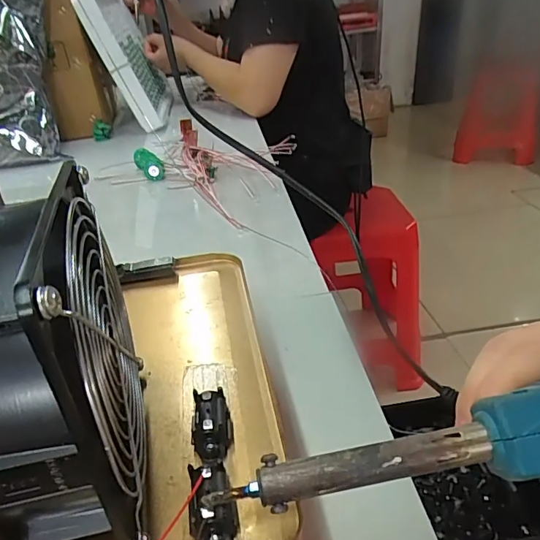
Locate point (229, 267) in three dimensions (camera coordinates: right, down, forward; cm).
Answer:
(-3.0, -0.1, 35.1)

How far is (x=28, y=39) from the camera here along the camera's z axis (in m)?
0.797

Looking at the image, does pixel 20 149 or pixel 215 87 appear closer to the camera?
pixel 20 149

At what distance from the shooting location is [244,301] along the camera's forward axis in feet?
1.034

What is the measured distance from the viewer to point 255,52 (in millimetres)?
920

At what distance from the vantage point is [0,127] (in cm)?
80.0

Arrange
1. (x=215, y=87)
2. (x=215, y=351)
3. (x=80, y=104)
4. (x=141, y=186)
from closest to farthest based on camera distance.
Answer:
(x=215, y=351) → (x=141, y=186) → (x=80, y=104) → (x=215, y=87)

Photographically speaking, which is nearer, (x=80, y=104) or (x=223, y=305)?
(x=223, y=305)

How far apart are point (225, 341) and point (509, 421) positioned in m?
0.158

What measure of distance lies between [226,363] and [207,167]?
1.546 ft

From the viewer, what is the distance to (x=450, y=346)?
1494 mm

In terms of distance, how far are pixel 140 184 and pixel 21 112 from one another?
27.3cm

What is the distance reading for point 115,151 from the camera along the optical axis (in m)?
0.901

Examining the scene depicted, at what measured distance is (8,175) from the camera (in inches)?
32.45

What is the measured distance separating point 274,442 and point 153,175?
56.3cm

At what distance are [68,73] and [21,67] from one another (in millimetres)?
96

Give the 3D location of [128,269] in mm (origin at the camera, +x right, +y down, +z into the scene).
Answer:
(-102, 0, 341)

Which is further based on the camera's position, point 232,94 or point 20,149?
point 232,94

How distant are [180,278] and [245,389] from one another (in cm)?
12.6

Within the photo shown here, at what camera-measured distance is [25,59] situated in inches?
31.42

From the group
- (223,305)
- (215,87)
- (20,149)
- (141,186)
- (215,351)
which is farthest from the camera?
(215,87)

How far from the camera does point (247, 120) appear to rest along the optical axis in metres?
0.952

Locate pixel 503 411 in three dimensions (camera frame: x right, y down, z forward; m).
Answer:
(0.078, 0.048, 0.161)
